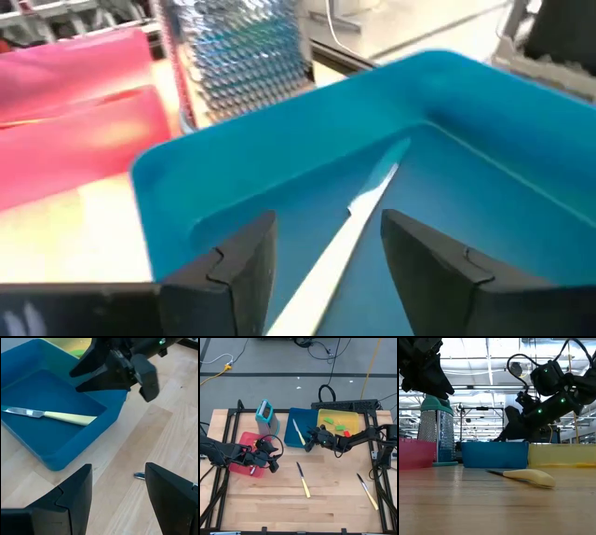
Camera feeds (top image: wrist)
Question: What's the remaining forward stroke to the knife seen at (358, 228)? Answer in inches.
Answer: 3.1 inches

Question: Based on the wrist camera, what up or down move of the end effector aligns it with the knife seen at (358, 228)? Answer in inches.
Answer: Down 2.0 inches

Question: The knife seen at (358, 228): left or right of the hand?
Answer: Right

